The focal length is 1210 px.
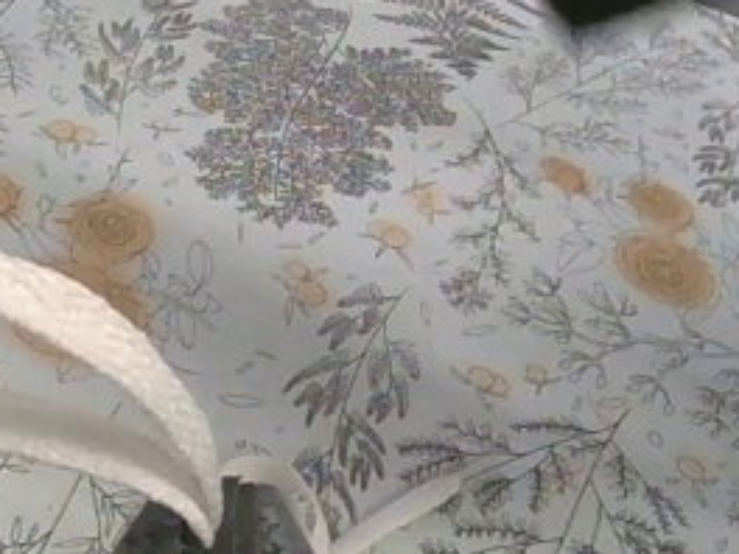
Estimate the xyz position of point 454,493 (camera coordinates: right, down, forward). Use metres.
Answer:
(0.023, 0.062, 0.344)

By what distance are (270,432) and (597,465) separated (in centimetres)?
10.2

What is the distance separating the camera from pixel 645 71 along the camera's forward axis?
0.57 m

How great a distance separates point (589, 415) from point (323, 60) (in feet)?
0.64

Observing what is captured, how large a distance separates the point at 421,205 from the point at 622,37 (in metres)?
0.19

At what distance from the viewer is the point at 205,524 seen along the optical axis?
12.0cm

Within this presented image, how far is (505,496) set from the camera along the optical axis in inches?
13.77

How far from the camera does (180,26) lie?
1.592ft

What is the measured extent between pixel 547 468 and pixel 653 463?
0.123 ft

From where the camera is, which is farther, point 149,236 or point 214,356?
point 149,236

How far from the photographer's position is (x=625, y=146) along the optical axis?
512 millimetres

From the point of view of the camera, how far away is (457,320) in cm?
40.2

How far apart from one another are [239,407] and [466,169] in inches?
6.46

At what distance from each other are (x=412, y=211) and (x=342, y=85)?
76 millimetres

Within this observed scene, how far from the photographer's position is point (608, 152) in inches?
19.93

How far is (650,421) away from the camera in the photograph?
1.285 feet

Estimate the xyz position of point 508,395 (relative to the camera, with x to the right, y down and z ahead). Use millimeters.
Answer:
(42, 38, 381)

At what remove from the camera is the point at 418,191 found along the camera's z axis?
44.7 cm

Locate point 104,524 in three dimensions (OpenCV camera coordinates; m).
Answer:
(-0.068, 0.064, 0.300)
